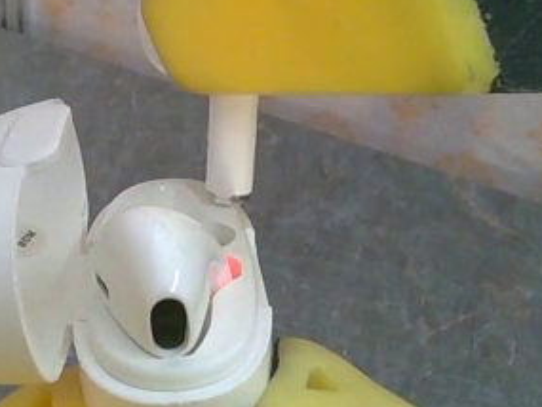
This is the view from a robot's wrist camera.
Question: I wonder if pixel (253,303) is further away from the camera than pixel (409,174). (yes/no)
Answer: No

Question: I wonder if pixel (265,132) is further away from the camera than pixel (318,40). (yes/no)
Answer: Yes

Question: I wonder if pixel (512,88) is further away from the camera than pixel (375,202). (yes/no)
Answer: No

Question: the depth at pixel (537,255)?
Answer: Approximately 25.1 inches

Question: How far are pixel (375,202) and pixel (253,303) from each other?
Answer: Approximately 23.2 inches

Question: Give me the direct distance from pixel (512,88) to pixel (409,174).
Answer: Approximately 25.1 inches

